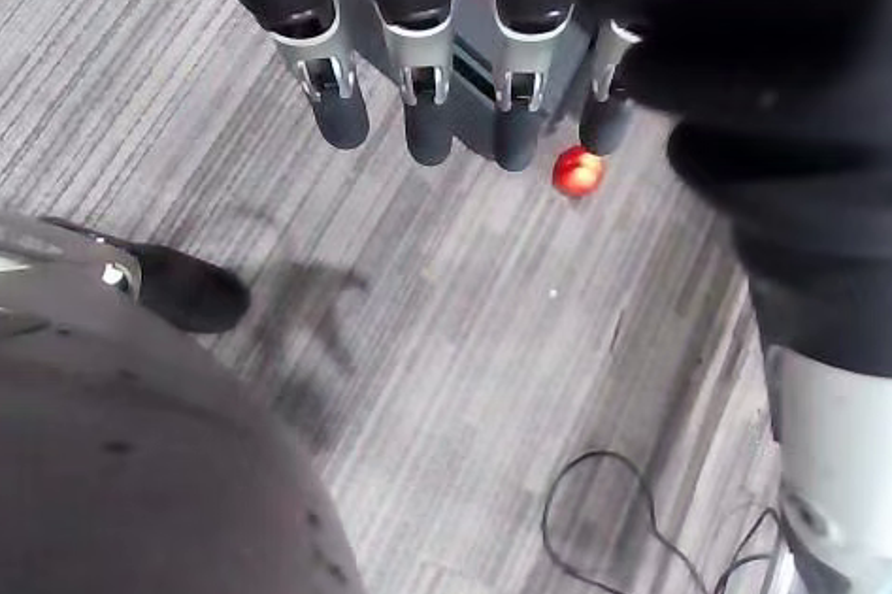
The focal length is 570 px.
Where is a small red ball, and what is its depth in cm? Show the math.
Position in the image: (578, 174)
Edges: (556, 162), (600, 184)
Size in pixels = √((600 - 556)² + (184 - 162)²) = 49 px
Physical size ≈ 6.0 cm
Depth = focal length × physical size / size in pixels = 570 × 6.0 / 49 = 69.8 cm
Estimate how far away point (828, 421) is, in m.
0.087
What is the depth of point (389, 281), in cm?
64.0
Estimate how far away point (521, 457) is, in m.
0.709
